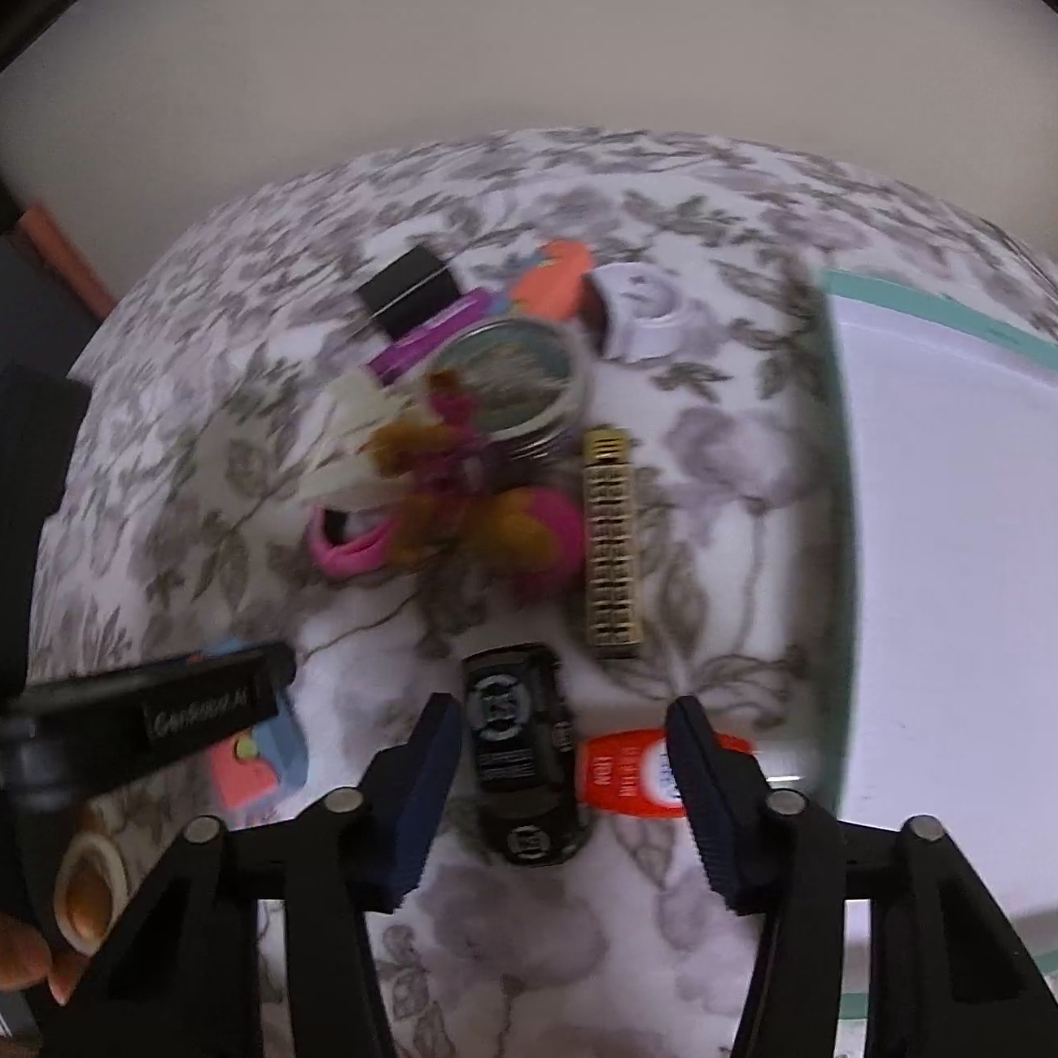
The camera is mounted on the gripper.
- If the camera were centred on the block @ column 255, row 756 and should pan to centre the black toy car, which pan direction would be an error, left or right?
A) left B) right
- A
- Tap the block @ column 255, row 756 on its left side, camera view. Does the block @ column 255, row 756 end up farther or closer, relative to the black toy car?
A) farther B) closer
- B
